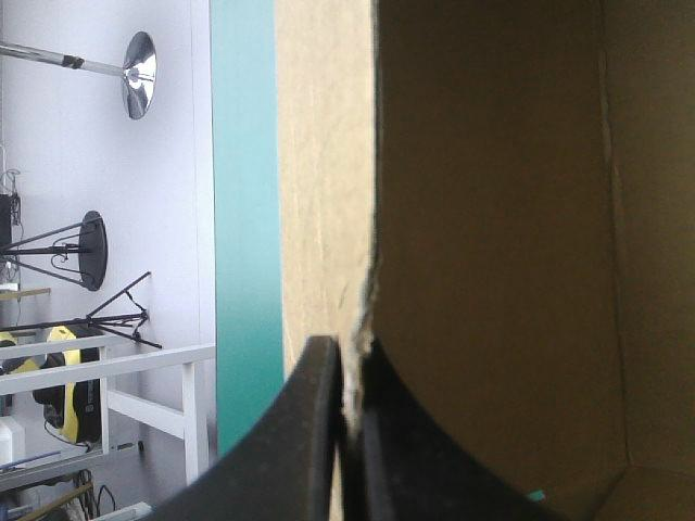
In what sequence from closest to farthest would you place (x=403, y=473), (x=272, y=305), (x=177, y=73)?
(x=403, y=473)
(x=272, y=305)
(x=177, y=73)

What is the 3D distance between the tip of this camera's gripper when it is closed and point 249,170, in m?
0.381

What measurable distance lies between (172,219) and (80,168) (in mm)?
1519

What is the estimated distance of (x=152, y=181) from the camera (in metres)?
3.369

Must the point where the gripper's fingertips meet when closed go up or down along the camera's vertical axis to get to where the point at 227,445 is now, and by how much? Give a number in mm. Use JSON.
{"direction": "down", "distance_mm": 173}

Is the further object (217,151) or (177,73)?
(177,73)

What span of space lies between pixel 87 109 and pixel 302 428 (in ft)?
15.112

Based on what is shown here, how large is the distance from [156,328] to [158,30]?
1825 mm

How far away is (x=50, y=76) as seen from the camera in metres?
4.722

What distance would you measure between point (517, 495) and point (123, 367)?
288.2 centimetres

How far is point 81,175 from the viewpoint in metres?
4.214

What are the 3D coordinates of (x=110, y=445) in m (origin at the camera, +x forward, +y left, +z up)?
(3.898, 1.672, -1.525)

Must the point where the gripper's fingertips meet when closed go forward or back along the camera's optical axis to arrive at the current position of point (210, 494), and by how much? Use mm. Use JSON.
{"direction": "back", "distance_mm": 57}

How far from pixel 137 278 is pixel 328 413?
12.126 ft

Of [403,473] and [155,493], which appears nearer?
[403,473]

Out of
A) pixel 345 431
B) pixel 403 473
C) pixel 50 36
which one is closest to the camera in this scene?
pixel 403 473

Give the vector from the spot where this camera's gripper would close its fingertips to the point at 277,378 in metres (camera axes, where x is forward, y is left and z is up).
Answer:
(0.337, 0.057, -0.091)

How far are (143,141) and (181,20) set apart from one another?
0.809m

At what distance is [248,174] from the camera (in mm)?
483

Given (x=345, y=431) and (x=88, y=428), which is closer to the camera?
(x=345, y=431)

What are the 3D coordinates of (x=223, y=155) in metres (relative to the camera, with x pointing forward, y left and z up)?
(0.515, 0.115, 0.075)

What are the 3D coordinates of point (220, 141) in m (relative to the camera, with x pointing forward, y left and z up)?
(0.518, 0.117, 0.089)

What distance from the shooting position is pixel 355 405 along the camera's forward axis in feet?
0.302

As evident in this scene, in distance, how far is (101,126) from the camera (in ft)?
12.894

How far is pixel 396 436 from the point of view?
7.7 cm

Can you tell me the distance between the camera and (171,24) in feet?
10.446

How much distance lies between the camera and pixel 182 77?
3094 mm
